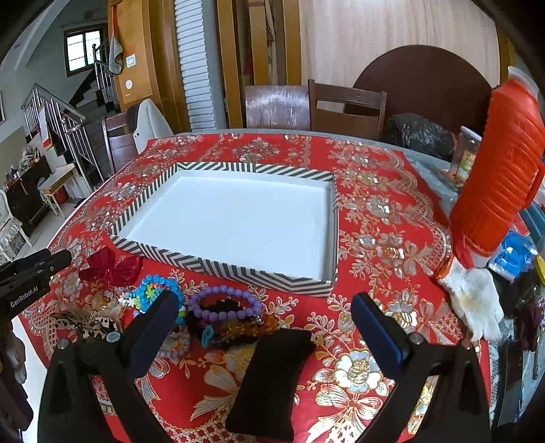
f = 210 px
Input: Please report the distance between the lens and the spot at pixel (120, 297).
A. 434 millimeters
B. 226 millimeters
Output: B
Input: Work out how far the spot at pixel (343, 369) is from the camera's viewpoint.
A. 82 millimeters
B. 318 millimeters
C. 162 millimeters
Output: C
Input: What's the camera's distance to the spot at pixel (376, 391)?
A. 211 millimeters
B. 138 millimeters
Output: B
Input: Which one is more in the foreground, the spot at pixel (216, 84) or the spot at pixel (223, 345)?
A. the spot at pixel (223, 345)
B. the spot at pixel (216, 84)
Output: A
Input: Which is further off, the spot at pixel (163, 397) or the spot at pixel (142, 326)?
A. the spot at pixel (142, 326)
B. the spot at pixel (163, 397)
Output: B
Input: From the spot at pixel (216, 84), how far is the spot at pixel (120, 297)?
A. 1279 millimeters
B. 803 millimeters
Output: A
